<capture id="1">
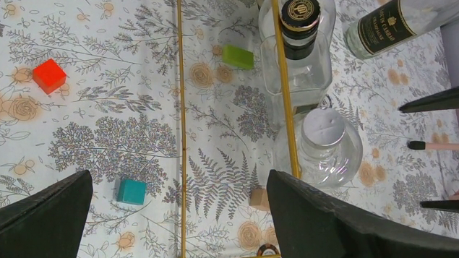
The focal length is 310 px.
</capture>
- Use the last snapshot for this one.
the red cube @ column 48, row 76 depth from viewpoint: 0.34 metres.
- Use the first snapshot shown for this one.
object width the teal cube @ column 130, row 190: 0.03 metres.
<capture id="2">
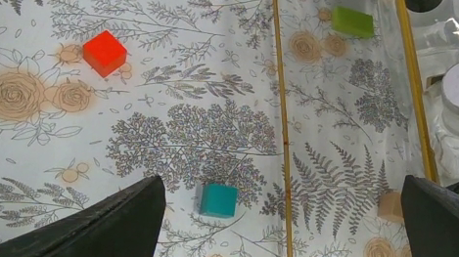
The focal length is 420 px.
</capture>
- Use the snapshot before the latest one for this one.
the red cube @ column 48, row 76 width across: 0.03 metres.
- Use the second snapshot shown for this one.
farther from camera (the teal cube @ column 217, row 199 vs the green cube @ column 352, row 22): The green cube.
